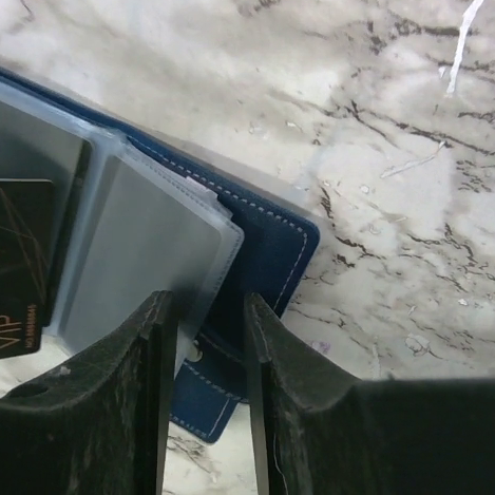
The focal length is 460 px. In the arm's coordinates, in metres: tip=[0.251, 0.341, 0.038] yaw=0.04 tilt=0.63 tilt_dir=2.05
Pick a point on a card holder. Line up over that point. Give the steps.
Card holder: pixel (279, 246)
Spot straight below the gripper: (216, 292)
Gap right in the image ≈ 0.020 m
Gap up in the image ≈ 0.015 m
Image right, in the arm's axes = (cos(yaw), sin(yaw)) = (cos(0.04), sin(0.04)) = (0.999, 0.040)
Image up, in the arm's axes = (-sin(yaw), cos(yaw)) = (-0.040, 0.999)
Move = gap right × image right + gap up × image up = 0.020 × (0.999, 0.040) + 0.015 × (-0.040, 0.999) = (0.019, 0.016) m
Goal = tip + move = (0.251, 0.341) + (0.019, 0.016) = (0.270, 0.357) m
Length of the move = √(0.019² + 0.016²) = 0.025 m
Already lined up (within 0.02 m)? 0.025 ≥ 0.02, so no
